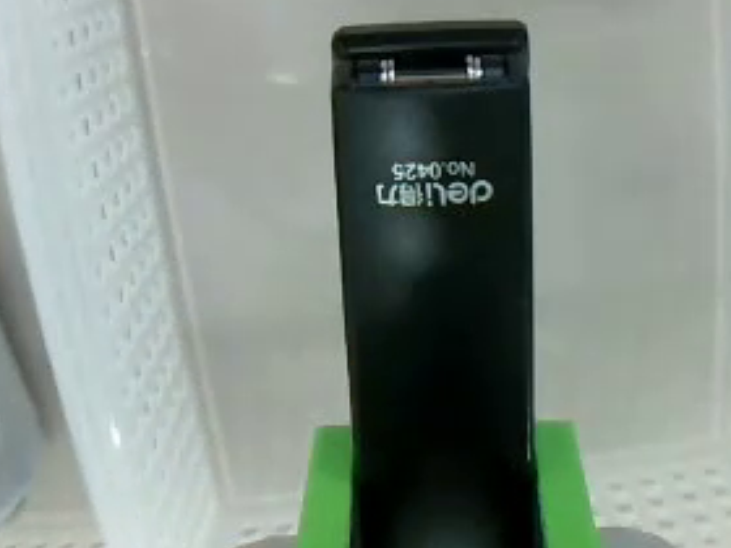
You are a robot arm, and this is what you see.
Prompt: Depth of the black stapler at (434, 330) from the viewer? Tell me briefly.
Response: The depth of the black stapler at (434, 330) is 12.6 centimeters.

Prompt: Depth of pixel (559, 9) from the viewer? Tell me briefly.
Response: The depth of pixel (559, 9) is 27.9 centimeters.

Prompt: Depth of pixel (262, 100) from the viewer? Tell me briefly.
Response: The depth of pixel (262, 100) is 28.8 centimeters.

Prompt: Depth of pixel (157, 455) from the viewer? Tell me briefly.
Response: The depth of pixel (157, 455) is 27.4 centimeters.

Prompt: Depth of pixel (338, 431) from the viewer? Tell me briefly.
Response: The depth of pixel (338, 431) is 14.6 centimeters.

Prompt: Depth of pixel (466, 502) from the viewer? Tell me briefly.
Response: The depth of pixel (466, 502) is 13.0 centimeters.

